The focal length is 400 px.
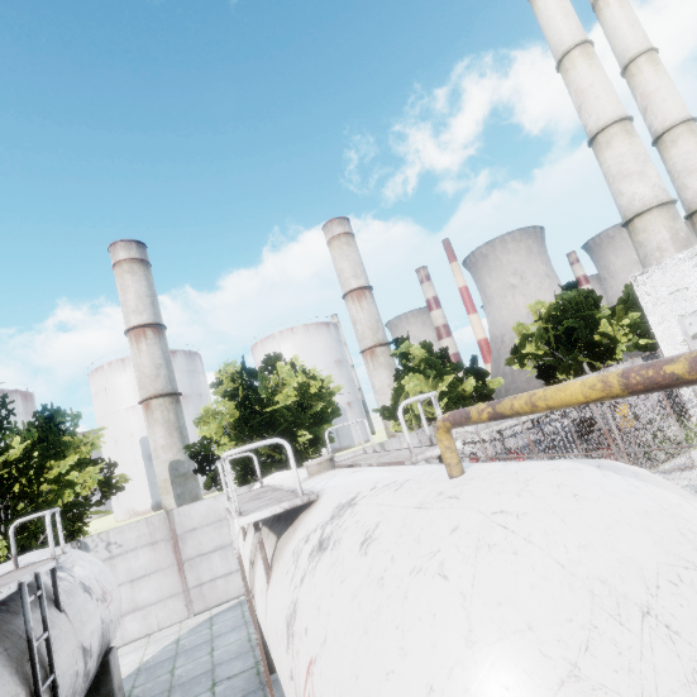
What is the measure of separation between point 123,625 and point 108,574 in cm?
603

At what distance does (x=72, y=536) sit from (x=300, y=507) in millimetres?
14359

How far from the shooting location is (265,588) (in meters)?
4.90

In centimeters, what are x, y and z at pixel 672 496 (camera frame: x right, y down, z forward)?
(189, 88, 237)

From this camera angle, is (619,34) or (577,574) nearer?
(577,574)

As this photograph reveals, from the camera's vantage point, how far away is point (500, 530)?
2137 millimetres

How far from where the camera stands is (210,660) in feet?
33.8

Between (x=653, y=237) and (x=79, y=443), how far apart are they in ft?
107

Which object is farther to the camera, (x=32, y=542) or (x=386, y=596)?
(x=32, y=542)

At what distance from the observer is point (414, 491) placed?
3188 mm

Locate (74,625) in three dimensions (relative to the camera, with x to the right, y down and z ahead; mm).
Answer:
(-4576, 4630, 6555)

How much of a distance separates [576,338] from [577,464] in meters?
27.9

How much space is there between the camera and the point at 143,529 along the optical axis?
14.4m

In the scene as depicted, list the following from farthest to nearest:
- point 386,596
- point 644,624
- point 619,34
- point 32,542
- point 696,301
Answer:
1. point 619,34
2. point 696,301
3. point 32,542
4. point 386,596
5. point 644,624

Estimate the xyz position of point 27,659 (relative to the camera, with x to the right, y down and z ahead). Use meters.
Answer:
(-4.12, 3.99, 5.02)

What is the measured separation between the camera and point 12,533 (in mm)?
6767

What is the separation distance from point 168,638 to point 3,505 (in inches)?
264

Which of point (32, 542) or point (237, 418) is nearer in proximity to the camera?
point (32, 542)

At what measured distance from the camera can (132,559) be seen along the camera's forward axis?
13997mm

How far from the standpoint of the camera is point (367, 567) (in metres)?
2.69

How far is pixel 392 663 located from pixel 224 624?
13428 mm

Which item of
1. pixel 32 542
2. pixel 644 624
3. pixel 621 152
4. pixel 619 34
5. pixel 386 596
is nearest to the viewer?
pixel 644 624

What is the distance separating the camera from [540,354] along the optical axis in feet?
94.4
